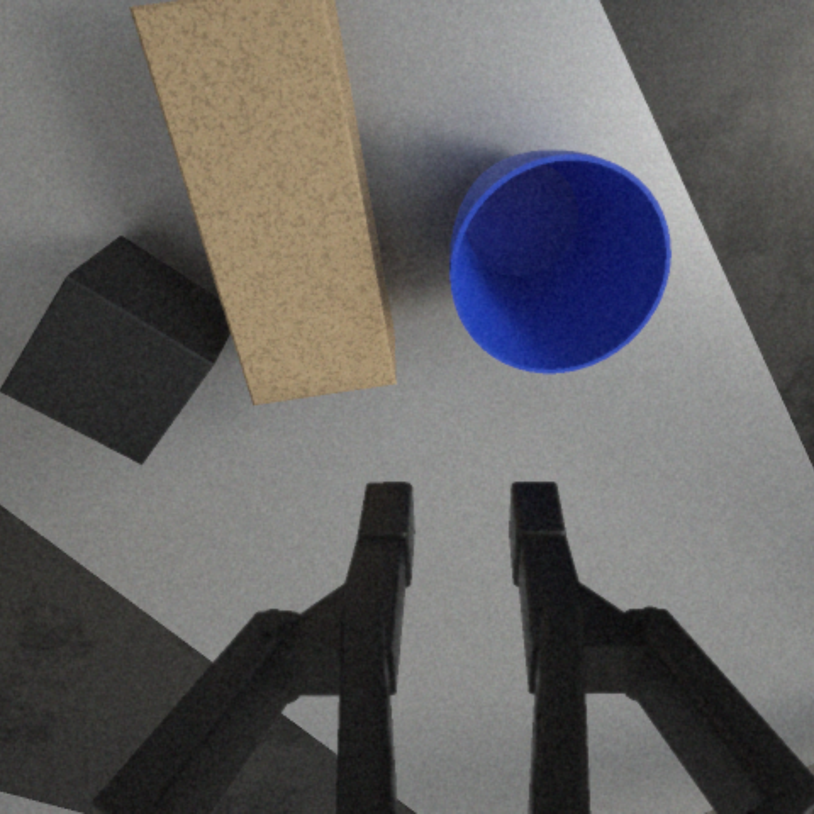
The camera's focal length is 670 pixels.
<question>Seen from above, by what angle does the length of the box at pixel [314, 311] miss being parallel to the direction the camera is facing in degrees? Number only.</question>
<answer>6</answer>
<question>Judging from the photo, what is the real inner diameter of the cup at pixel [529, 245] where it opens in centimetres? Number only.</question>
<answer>5</answer>
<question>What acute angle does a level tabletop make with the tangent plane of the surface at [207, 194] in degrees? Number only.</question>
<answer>0</answer>
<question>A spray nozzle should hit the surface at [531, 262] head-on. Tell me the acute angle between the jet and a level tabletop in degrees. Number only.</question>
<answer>90</answer>
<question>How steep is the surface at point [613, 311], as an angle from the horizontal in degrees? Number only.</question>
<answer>84</answer>
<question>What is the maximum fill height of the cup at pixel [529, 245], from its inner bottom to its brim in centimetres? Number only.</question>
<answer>5</answer>
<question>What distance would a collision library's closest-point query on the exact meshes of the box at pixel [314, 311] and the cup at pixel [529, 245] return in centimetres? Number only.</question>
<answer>2</answer>
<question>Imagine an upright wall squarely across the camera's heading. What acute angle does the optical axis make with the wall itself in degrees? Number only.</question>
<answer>29</answer>
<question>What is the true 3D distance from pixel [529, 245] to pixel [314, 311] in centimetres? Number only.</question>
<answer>7</answer>
